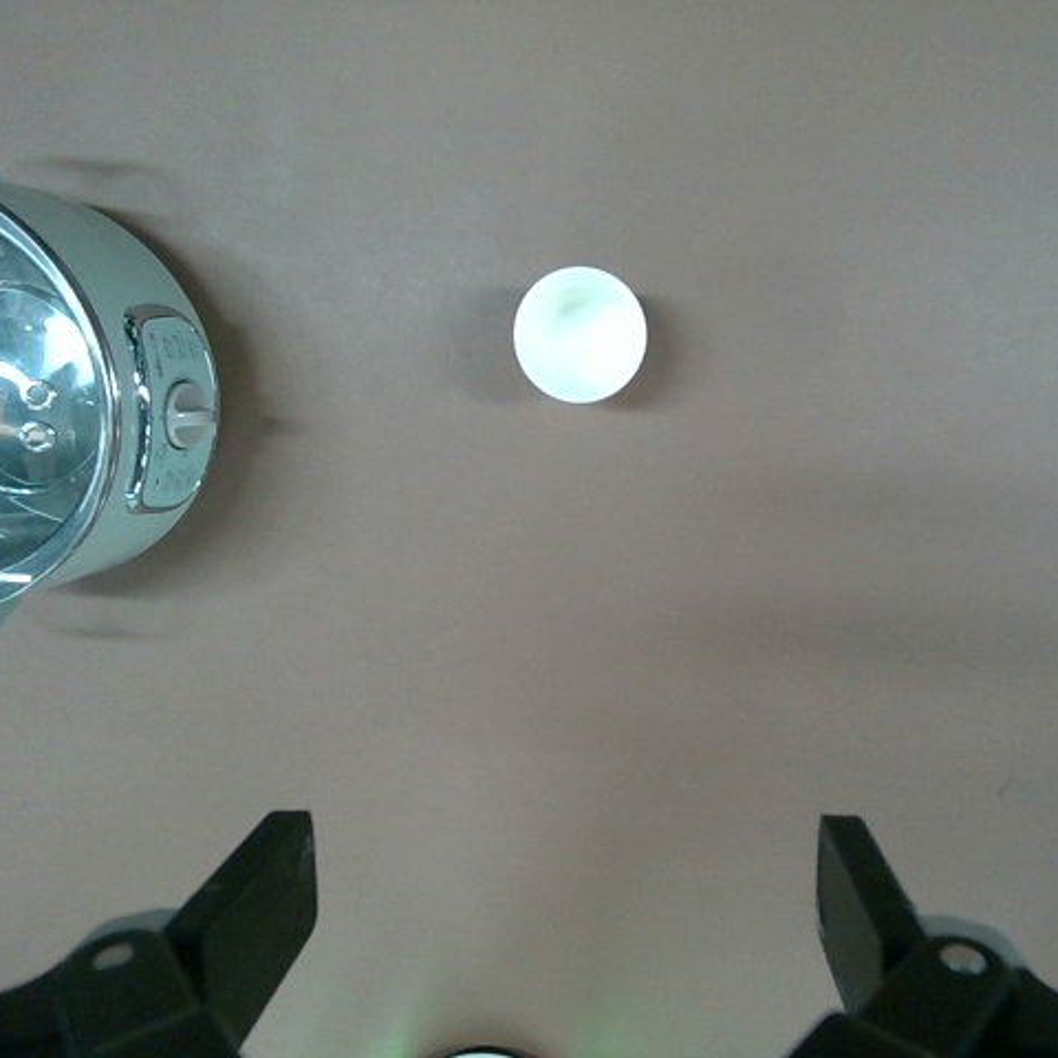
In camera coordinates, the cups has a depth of 0.507m.
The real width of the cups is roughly 0.077m.
